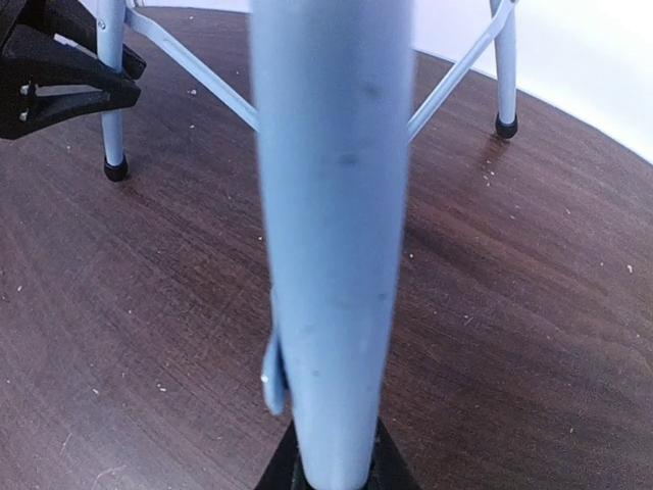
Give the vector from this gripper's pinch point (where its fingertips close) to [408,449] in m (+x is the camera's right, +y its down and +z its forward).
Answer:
(0.038, 0.051, 0.060)

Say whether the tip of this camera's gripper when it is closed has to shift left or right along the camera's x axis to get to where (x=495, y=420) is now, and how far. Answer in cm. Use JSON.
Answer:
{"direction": "right", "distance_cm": 8.7}

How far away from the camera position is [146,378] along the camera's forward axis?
0.170m

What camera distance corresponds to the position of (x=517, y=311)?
187mm

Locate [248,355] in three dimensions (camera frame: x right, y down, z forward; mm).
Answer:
(-45, 61, 178)

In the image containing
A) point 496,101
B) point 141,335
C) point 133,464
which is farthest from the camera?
point 496,101

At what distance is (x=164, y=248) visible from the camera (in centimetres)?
21.1

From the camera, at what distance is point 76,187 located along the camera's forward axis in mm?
242

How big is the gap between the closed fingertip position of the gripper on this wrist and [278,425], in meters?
0.083

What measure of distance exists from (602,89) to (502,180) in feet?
0.640

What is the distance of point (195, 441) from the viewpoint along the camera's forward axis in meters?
0.153

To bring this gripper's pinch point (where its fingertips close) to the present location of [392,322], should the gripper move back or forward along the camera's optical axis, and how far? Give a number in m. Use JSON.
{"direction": "forward", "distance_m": 0.094}

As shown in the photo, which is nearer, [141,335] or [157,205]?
[141,335]

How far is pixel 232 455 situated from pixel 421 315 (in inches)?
5.06

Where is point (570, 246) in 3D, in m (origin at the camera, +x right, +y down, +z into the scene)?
(0.172, 0.003, 0.208)

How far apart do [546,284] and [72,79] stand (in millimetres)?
291

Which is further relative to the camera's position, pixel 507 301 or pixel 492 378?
pixel 507 301

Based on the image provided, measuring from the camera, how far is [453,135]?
0.853ft

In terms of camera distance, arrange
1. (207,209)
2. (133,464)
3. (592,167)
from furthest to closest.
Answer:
(592,167) > (207,209) > (133,464)

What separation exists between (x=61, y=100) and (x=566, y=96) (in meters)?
0.438

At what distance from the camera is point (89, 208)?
23.0 centimetres

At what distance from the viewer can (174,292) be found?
0.196 m

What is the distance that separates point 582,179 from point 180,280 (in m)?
0.321

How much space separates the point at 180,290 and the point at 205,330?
3.2 centimetres

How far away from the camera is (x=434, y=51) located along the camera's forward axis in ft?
1.101

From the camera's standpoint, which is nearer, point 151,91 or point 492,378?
point 492,378

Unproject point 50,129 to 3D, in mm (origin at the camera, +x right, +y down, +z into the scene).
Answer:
(-322, -130, 290)
